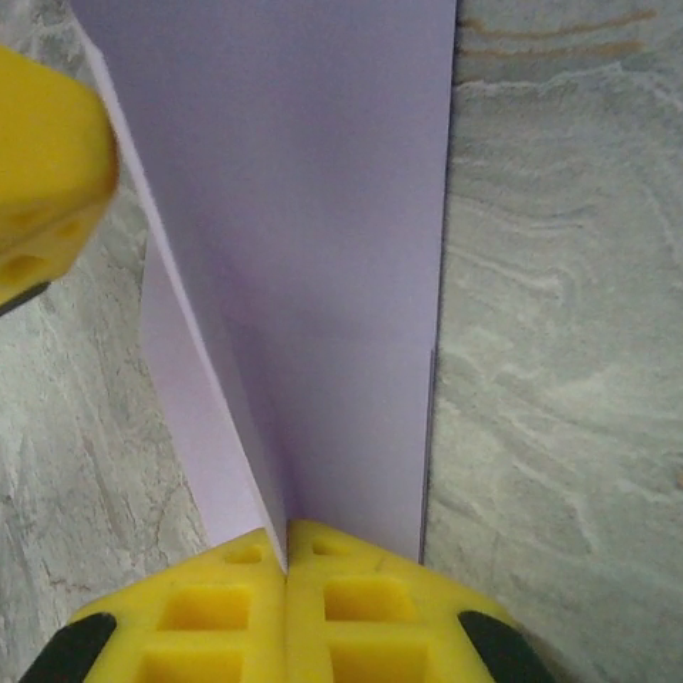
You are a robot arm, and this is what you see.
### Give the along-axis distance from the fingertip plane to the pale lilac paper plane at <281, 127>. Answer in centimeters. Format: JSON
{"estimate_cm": 5.4}

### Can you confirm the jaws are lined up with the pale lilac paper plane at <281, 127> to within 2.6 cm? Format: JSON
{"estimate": false}

